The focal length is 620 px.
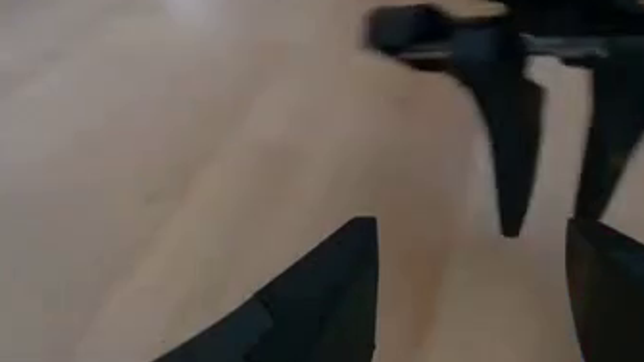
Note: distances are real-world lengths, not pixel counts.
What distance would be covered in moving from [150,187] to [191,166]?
2.3 cm

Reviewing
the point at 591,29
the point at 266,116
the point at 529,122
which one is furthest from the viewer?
the point at 266,116

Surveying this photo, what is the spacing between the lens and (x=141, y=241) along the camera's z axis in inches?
11.50

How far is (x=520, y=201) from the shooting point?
251 millimetres

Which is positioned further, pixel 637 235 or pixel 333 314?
pixel 637 235

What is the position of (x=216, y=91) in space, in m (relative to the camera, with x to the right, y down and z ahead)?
(-0.061, -0.053, 0.376)

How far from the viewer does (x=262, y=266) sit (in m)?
0.28

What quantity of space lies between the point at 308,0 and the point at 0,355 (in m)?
0.31

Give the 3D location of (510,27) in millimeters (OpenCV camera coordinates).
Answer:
(78, -63, 246)

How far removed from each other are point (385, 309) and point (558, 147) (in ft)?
0.49

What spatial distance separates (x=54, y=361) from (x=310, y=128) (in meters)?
0.17

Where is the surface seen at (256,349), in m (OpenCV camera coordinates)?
(-0.006, 0.017, 0.065)

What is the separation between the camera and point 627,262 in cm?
8.1

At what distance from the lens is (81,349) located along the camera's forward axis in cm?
25.3

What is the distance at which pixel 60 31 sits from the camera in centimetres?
42.3

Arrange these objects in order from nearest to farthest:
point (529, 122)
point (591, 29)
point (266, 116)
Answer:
1. point (591, 29)
2. point (529, 122)
3. point (266, 116)

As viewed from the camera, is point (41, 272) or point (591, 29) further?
point (41, 272)

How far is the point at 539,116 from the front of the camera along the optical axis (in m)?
0.27

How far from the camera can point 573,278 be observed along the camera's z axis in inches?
3.84

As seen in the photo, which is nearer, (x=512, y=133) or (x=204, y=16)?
(x=512, y=133)

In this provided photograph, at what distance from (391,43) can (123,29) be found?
0.22m

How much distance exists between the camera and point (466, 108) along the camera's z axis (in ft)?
1.19

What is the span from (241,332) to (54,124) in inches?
12.52
